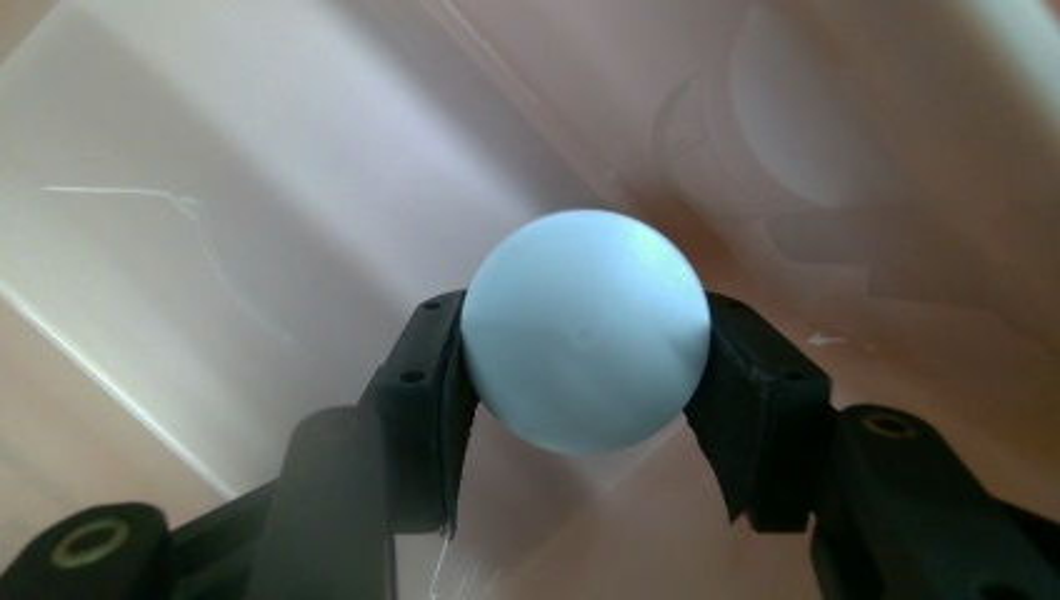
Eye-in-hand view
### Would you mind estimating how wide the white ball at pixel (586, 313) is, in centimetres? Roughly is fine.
Roughly 4 centimetres

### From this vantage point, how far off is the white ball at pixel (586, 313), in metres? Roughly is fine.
Roughly 0.08 metres

